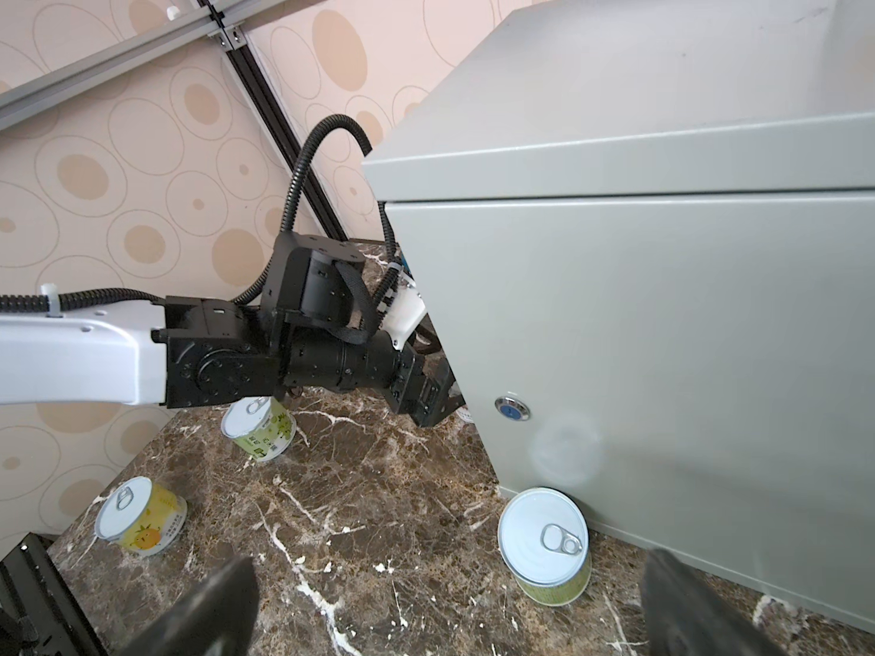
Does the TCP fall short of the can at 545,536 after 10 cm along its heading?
yes
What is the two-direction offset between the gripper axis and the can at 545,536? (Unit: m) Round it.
0.08 to the right and 0.20 down
